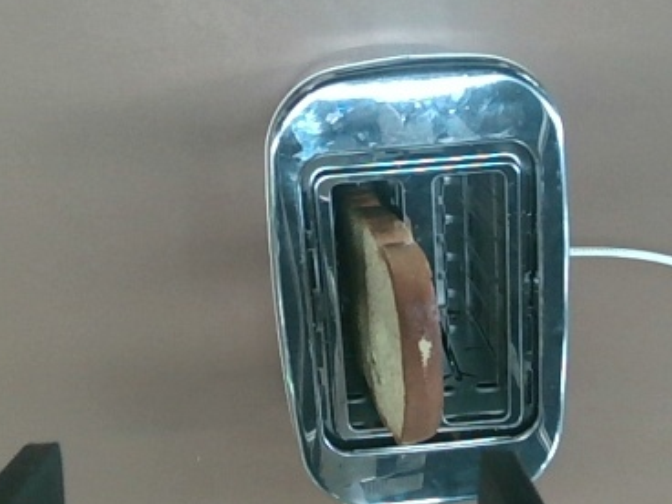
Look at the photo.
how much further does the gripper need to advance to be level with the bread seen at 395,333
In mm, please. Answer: About 157 mm
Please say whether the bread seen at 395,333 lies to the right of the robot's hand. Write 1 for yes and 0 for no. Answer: 1
